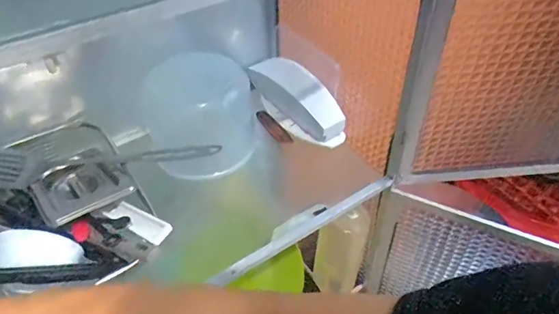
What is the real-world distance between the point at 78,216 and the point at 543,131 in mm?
611

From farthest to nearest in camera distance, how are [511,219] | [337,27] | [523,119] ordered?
1. [511,219]
2. [337,27]
3. [523,119]

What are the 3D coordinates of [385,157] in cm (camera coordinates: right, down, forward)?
(15.1, 0.0, 60.6)

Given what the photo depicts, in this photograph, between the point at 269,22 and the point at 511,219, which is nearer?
the point at 269,22

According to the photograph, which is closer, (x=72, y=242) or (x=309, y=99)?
(x=72, y=242)

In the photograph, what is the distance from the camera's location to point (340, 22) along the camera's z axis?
60.1cm

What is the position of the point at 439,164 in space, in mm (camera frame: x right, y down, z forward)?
(218, 11, 580)

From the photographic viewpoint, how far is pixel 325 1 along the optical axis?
611mm

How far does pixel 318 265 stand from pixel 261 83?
1.142 feet

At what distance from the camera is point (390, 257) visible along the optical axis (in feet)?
2.351

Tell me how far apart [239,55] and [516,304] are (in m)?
0.608

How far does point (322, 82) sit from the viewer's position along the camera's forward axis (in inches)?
27.24

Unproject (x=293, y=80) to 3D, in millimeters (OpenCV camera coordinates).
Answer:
(23, -126, 703)

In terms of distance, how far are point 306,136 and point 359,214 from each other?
0.156 metres

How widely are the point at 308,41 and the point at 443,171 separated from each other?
0.288 meters

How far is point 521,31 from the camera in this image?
1.370 ft

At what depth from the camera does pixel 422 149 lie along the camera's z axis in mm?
565

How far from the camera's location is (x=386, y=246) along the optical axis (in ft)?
2.320

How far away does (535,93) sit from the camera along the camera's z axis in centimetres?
51.7

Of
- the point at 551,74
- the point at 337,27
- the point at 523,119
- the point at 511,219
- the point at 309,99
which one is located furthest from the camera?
the point at 511,219

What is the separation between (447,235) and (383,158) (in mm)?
153

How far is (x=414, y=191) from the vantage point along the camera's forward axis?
24.21 inches

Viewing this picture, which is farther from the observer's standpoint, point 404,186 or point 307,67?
point 307,67
